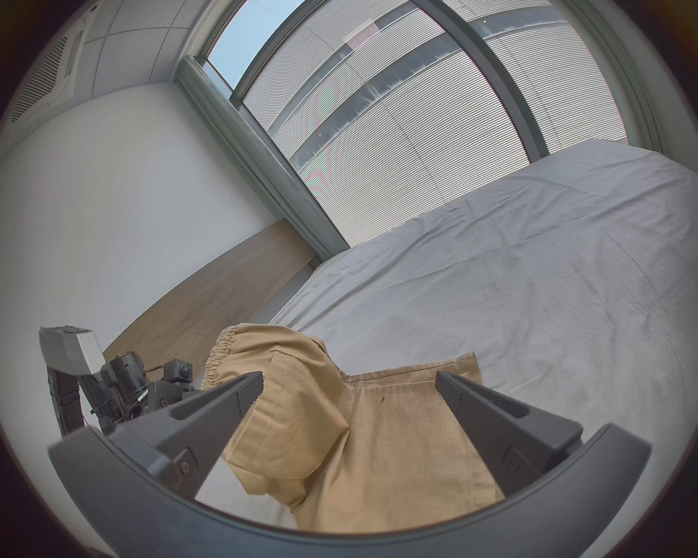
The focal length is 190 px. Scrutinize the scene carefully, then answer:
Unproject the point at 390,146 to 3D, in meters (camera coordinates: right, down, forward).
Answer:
(0.250, -0.788, 0.967)

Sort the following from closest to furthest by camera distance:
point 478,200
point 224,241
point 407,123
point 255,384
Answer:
point 255,384 → point 478,200 → point 407,123 → point 224,241

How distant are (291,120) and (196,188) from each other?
2.697 ft

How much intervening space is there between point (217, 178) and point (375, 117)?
46.36 inches

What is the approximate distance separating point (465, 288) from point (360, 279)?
42.9 centimetres

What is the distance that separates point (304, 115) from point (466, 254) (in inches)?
53.32

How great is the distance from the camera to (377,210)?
48.12 inches

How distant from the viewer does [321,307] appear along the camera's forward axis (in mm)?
724

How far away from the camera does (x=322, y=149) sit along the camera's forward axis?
44.52 inches

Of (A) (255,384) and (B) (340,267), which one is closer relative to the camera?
(A) (255,384)

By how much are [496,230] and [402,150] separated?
0.832 meters

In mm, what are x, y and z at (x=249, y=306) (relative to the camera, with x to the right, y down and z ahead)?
(-565, 157, 995)

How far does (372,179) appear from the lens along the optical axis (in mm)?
1122

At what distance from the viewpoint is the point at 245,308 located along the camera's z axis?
97.7 cm

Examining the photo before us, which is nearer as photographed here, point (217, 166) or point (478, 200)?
point (478, 200)

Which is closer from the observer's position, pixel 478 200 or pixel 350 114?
pixel 478 200

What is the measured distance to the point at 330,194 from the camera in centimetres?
130.1

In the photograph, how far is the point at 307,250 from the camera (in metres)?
1.449

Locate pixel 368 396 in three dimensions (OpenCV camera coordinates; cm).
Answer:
(3.3, 18.8, 27.3)

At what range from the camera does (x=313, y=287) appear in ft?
3.455

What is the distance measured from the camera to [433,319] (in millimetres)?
333

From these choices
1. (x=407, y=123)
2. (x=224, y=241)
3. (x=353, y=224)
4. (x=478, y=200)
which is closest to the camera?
(x=478, y=200)

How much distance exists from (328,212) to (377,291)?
1.014m
